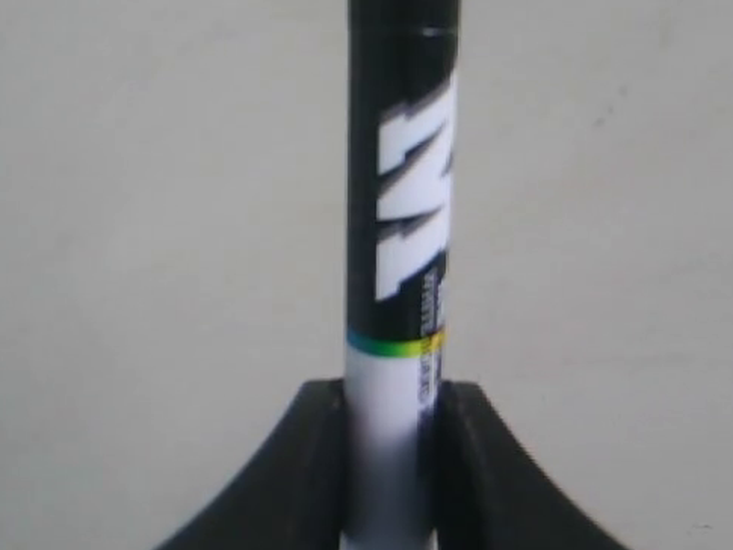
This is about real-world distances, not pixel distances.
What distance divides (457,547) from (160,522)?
0.954 ft

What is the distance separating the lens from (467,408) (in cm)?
10.5

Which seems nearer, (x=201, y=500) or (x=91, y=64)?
(x=91, y=64)

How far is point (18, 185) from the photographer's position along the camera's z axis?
30.3 cm

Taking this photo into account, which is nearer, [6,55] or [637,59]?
[637,59]

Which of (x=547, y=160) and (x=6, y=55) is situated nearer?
(x=547, y=160)

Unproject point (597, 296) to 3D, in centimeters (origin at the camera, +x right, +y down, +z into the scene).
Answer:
(7.7, 0.7, 24.6)

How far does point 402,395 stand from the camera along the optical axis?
0.327ft

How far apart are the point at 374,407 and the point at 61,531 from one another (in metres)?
0.332

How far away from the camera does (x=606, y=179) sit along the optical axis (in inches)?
9.05

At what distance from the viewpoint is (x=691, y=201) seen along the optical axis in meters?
0.225

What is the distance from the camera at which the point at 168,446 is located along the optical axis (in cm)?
33.3

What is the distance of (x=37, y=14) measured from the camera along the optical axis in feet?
0.891

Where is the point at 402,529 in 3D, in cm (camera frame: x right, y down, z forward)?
(0.5, 3.6, 10.6)

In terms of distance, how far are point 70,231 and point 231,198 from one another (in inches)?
3.00

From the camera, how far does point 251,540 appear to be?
0.075m

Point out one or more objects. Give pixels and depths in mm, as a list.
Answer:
- marker (404, 213): 91 mm

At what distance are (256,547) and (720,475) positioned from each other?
0.230 metres
